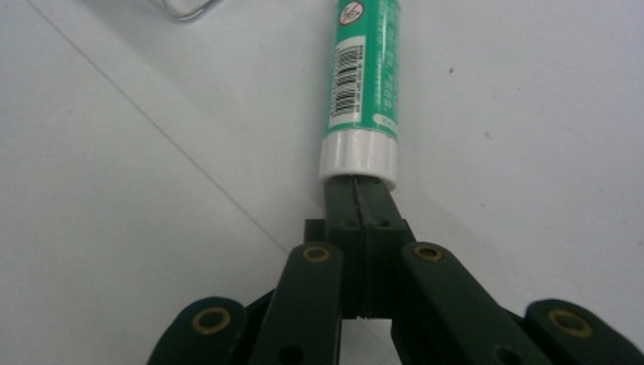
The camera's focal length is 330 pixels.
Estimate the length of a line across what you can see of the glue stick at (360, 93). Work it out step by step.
True span ~ 2.4 cm
Edges: (330, 92), (397, 95)
Apparent span = sqrt((397 - 330)**2 + (95 - 92)**2) = 67 px
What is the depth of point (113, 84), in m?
0.13
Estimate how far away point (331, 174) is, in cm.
10.3
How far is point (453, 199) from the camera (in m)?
0.12
